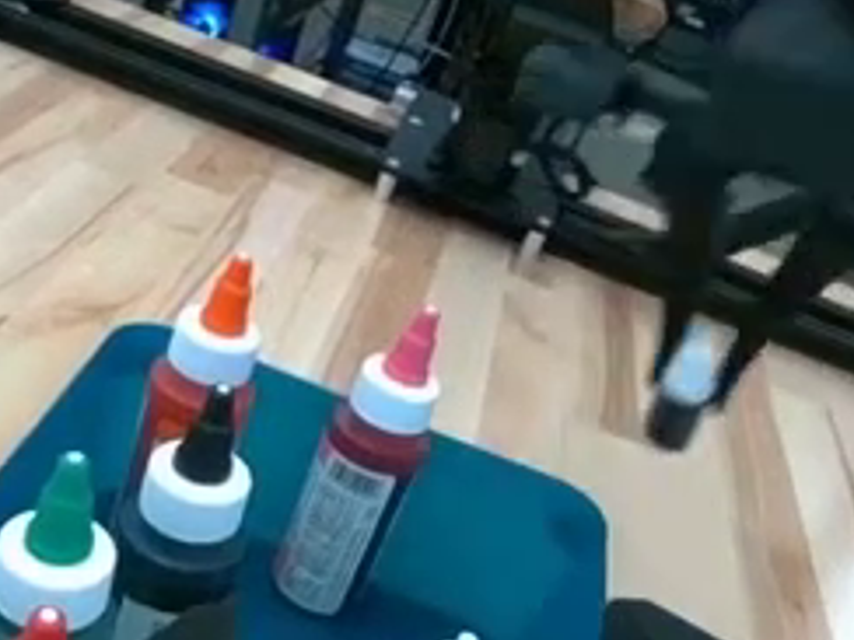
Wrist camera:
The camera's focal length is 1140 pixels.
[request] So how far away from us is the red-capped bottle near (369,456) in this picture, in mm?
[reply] 371 millimeters
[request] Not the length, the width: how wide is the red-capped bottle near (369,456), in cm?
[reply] 3.1 centimeters
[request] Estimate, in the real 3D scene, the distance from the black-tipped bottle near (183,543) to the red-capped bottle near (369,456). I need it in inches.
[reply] 3.7 inches
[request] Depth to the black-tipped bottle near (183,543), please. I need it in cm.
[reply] 29.6 centimeters
